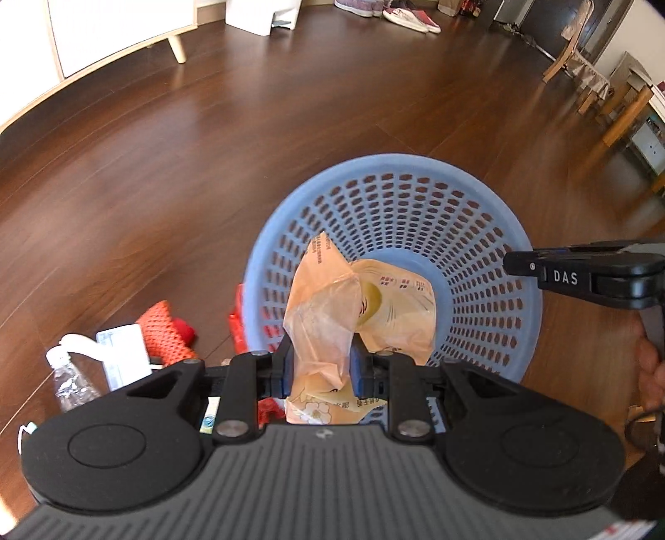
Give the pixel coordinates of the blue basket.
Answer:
(491, 233)

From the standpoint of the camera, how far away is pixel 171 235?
420 mm

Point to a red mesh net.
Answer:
(163, 332)

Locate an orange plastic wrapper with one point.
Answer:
(333,316)

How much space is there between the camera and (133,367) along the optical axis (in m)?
0.308

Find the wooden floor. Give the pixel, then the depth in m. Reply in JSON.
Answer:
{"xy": [207, 166], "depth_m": 0.488}

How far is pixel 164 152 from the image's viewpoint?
0.484 m

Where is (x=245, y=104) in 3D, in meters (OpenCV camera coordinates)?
(-0.177, -0.375, 0.585)

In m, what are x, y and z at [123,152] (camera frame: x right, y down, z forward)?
(-0.395, -0.237, 0.466)

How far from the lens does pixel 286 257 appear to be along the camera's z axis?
0.263 m

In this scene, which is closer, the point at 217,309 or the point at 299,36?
the point at 217,309

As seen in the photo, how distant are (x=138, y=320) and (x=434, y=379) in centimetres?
36.0

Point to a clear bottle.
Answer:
(68, 378)

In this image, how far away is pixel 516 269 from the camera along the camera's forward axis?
0.656ft

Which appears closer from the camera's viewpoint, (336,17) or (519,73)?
(336,17)

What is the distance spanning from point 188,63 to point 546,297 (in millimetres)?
1067

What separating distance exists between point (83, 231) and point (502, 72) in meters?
1.903

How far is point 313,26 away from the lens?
2.924 ft

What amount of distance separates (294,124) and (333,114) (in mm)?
104

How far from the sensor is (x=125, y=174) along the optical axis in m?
0.447

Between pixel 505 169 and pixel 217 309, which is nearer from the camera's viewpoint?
pixel 217 309

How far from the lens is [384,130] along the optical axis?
636 mm
